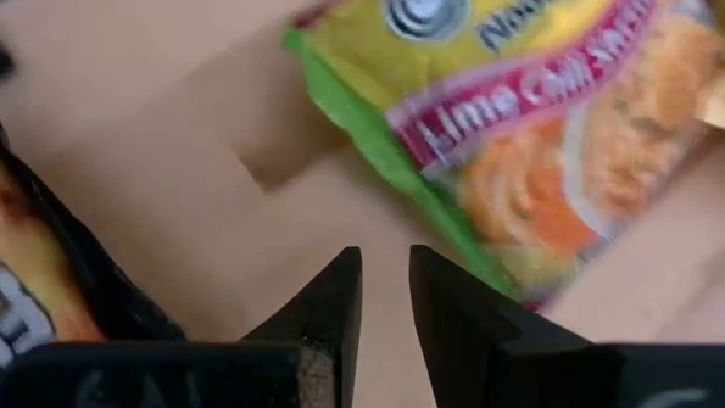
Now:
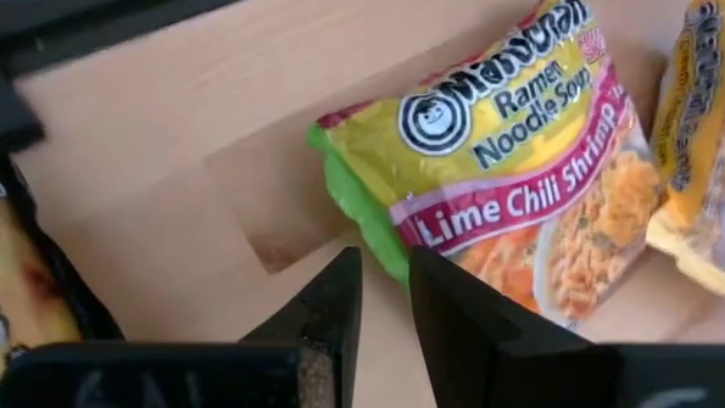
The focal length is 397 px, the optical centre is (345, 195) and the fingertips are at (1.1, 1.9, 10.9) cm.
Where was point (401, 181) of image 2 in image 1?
[394, 79]
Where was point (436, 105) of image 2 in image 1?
out of view
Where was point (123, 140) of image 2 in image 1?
[93, 65]
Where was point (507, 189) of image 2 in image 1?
[522, 72]
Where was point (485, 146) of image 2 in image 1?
[490, 25]
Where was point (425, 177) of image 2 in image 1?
[422, 70]
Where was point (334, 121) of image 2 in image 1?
[310, 18]
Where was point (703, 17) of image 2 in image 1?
out of view
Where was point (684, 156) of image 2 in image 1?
out of view
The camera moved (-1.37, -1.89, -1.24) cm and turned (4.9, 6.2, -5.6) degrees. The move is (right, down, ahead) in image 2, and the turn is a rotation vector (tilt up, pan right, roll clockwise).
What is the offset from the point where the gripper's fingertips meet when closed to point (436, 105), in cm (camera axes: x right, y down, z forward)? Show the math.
Match in image 1: out of view, so can't triangulate
Depth ≈ 12.8 cm
Right of the camera = (x − centre x) × depth / focal length = (436 − 345) × 12.8 / 397 = 2.9 cm
Down from the camera = (y − centre y) × depth / focal length = (105 − 195) × 12.8 / 397 = -2.9 cm
Offset = (right, down, depth) − fingertips = (2.9, -2.9, 12.8) − (1.1, 1.9, 10.9) = (1.8, -4.8, 1.9) cm
Between the fingers? no
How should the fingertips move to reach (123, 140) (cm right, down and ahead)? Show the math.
Match in image 1: (93, 65)
Lens distortion: small
Corrected for the turn = (93, 65) rotated by (-4.9, -6.2, 5.6) degrees = (50, 66)
Parallax in y = 66 − 140 = -74 px
Pixels from centre = 66 − 195 = -129 px
Depth = (focal length × move down − pixels from centre × move ahead) / parallax = (397 × (-1.89) − (-129) × (-1.24)) / (-74) = (-750.33 − 159.96) / (-74) = -910.29 / (-74) = 12.3 cm
Right of the camera = (x − centre x) × depth / focal length = (123 − 345) × 12.3 / 397 = -6.9 cm
Down from the camera = (y − centre y) × depth / focal length = (140 − 195) × 12.3 / 397 = -1.7 cm
Offset = (right, down, depth) − fingertips = (-6.9, -1.7, 12.3) − (1.1, 1.9, 10.9) = (-8.0, -3.6, 1.4) cm
Between the fingers? no
